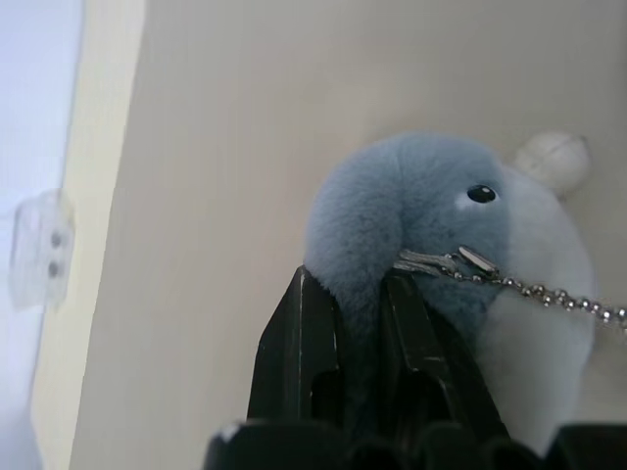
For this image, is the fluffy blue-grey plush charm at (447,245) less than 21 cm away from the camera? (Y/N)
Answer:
Y
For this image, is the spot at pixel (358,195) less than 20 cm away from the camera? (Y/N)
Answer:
Y
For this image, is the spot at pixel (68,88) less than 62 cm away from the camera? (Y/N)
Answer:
Y
